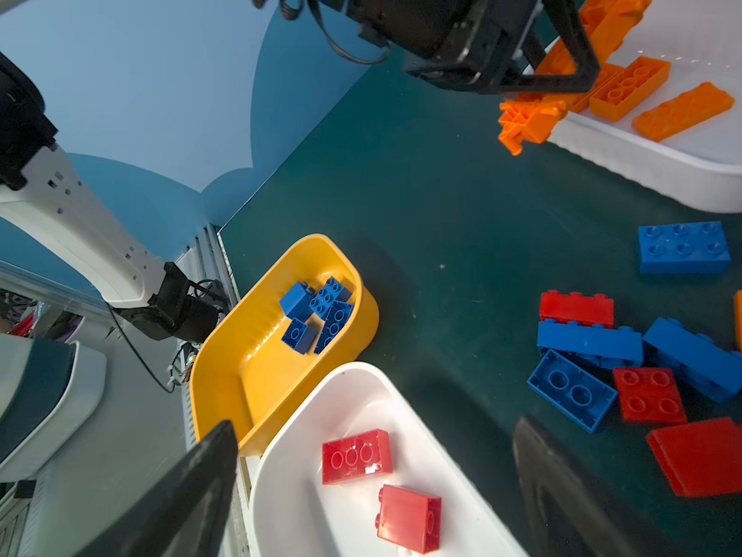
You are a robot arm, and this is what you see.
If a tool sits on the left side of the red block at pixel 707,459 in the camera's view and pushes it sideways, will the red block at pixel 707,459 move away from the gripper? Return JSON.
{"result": "yes"}
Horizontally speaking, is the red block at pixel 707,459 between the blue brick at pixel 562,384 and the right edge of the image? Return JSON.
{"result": "yes"}
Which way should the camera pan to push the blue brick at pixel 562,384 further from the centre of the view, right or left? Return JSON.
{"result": "left"}
